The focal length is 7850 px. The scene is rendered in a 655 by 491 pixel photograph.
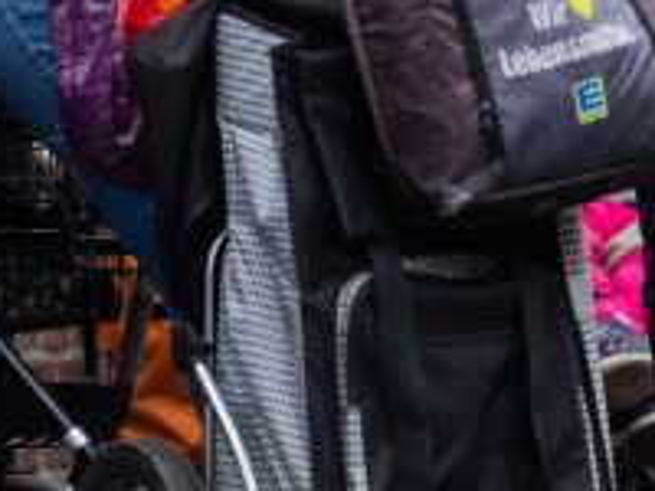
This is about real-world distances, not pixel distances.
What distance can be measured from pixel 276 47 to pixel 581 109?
0.45 meters

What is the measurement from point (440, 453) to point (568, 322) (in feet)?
1.17

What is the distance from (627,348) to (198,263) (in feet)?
18.2

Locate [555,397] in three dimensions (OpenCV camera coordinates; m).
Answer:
(0.32, 0.22, 11.13)

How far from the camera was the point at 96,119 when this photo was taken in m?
11.5

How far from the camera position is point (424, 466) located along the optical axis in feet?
35.7

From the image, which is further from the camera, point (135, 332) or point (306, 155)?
point (135, 332)

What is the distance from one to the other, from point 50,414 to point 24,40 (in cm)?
59

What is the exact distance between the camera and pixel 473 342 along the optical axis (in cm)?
1107

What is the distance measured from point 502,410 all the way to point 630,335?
568cm

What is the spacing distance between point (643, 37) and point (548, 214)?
42 centimetres

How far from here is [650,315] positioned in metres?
15.1

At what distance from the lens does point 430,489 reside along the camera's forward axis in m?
10.9

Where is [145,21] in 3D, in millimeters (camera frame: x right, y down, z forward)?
(-269, -332, 11615)

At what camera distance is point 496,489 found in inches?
436

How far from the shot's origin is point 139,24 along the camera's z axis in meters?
11.6

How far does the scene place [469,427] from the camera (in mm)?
11031

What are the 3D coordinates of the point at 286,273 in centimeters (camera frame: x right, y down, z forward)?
(-6, 4, 1089)

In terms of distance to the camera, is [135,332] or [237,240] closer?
[237,240]

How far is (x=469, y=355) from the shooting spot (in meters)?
11.1
